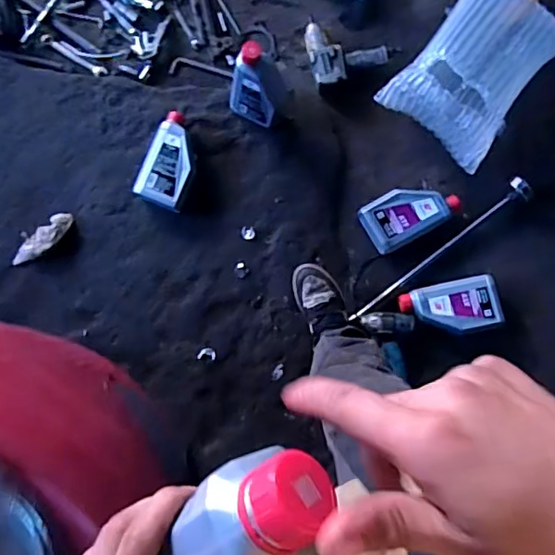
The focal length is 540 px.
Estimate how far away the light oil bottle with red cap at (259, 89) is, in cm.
126.3
